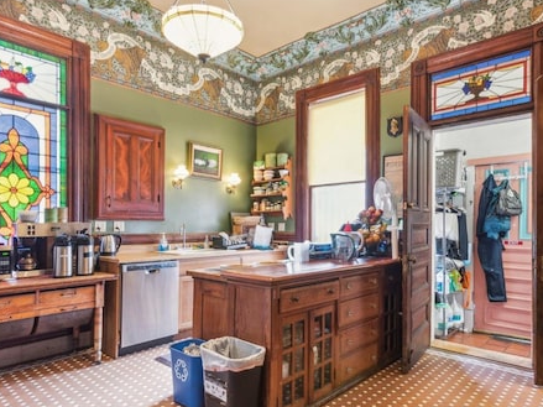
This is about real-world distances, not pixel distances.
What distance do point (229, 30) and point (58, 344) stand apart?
321 centimetres

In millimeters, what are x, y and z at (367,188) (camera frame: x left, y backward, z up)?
(-1103, -4399, 165)

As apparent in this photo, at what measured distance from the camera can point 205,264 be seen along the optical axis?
4262mm

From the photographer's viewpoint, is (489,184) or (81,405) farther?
(489,184)

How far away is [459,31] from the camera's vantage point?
383cm

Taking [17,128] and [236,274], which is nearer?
[236,274]

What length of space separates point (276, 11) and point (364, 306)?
316cm

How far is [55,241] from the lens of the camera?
338 centimetres

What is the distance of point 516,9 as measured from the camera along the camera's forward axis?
11.5 ft

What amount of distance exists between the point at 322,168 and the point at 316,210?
55 centimetres

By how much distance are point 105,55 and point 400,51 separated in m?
3.17

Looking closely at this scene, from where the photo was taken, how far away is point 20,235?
3.29 m

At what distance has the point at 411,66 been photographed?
13.6 ft

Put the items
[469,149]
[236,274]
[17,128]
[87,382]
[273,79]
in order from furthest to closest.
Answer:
[273,79] → [469,149] → [17,128] → [87,382] → [236,274]

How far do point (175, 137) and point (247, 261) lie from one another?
175 cm

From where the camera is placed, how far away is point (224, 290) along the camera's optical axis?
256cm

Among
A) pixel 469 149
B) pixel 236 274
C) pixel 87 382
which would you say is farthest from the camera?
pixel 469 149

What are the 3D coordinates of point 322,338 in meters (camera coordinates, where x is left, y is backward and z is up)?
(-0.35, -2.61, -0.92)

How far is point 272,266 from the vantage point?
290 cm

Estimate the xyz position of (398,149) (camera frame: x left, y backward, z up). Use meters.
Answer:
(-1.38, -4.17, 0.58)

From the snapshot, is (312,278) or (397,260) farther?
(397,260)

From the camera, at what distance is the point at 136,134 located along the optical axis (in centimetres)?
439

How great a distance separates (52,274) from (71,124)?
155 cm
